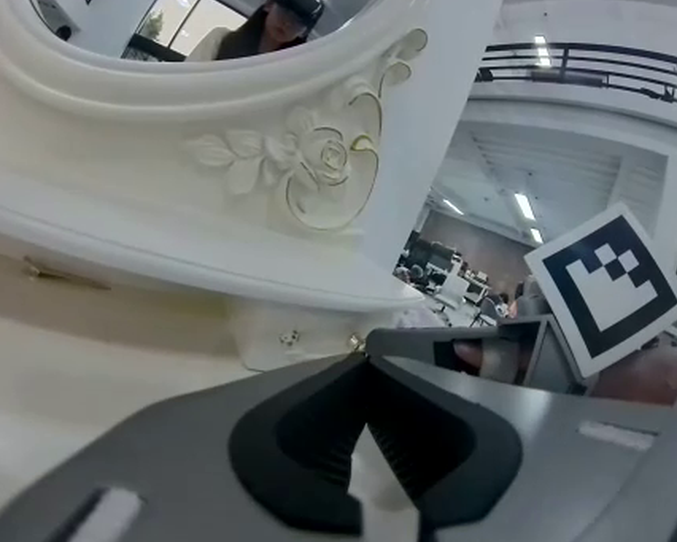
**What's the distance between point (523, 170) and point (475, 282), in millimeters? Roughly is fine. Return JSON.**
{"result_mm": 2361}

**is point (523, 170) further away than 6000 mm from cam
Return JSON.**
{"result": false}

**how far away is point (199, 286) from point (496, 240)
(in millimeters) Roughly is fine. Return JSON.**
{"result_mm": 5041}

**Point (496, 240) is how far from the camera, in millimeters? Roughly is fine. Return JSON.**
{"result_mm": 4037}

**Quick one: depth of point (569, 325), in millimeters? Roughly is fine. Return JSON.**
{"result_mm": 79}

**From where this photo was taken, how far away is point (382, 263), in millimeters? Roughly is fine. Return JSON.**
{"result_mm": 448}

